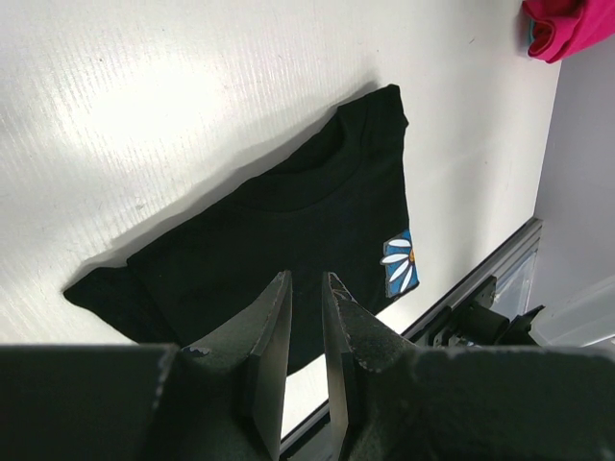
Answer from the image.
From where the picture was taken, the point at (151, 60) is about 20.8 cm away.
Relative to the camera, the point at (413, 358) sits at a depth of 3.3 cm.
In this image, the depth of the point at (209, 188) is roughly 25.8 cm.
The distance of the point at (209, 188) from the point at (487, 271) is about 55.8 cm.
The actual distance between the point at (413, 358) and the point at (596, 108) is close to 77.8 cm.
